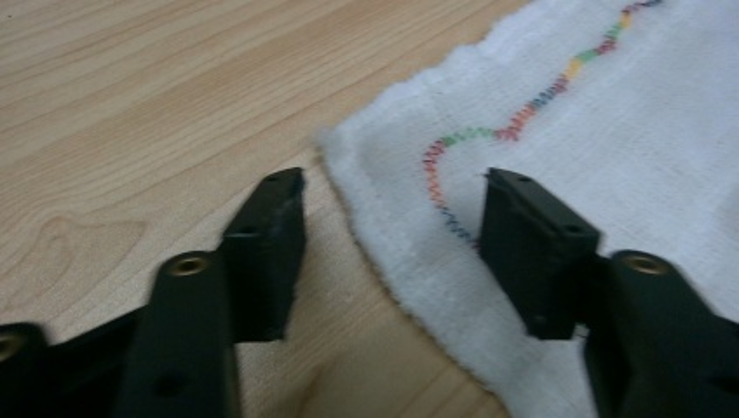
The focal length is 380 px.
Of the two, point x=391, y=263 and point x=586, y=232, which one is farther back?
Point x=391, y=263.

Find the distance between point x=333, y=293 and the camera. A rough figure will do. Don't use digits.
Four inches.

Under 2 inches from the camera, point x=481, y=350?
Nope.

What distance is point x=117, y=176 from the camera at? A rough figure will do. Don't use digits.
Four inches.

